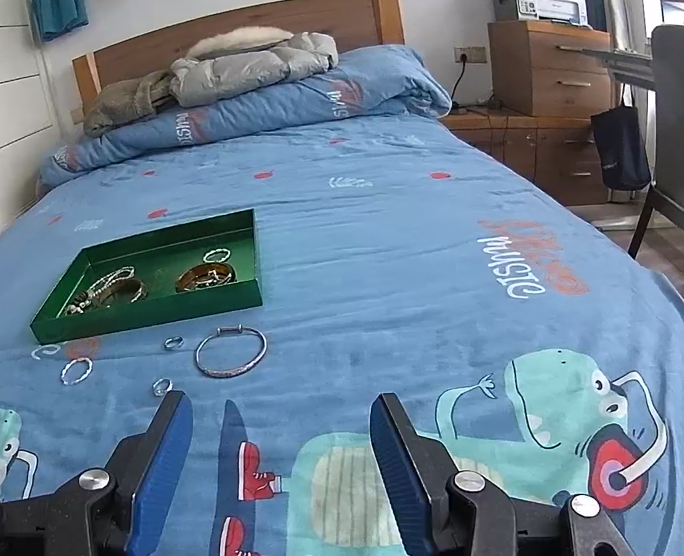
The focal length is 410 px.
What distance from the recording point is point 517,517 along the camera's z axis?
0.232 ft

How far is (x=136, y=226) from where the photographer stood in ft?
2.37

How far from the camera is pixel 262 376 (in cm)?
35.2

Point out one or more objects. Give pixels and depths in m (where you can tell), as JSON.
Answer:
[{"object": "large silver bangle", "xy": [230, 352]}, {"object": "twisted silver ring bracelet", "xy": [76, 370]}, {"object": "wooden dresser", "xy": [550, 67], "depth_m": 1.436}, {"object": "green tray", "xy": [112, 322], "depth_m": 0.419}]

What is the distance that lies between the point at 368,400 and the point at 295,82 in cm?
129.5

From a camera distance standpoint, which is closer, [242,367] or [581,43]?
[242,367]

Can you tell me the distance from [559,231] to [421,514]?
22.74 inches

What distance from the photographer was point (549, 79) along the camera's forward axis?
1.46m

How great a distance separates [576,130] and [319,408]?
182.5cm

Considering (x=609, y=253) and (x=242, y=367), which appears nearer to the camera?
(x=242, y=367)

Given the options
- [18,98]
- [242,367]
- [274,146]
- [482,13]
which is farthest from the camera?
[482,13]

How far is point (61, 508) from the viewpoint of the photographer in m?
0.06

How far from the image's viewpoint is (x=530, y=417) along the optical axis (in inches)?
11.23

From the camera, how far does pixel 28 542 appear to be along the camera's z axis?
50mm

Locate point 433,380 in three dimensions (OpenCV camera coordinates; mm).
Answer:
(78, 84, 331)

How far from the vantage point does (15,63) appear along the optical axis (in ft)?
4.26

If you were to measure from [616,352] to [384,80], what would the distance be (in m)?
1.26

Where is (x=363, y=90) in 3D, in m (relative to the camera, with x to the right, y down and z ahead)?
(0.092, -0.651, 1.334)
